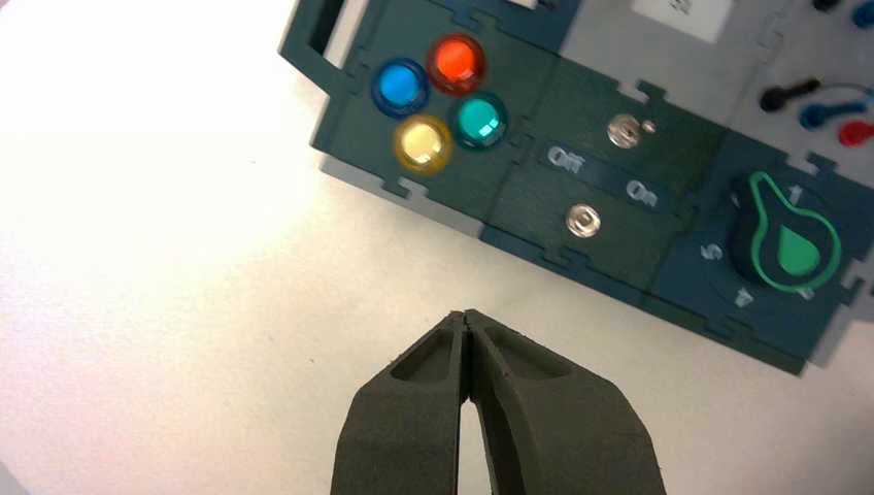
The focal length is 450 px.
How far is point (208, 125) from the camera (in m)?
0.346
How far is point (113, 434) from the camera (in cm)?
37.8
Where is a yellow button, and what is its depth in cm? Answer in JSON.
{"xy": [423, 139], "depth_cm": 24.7}
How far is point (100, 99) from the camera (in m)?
0.350
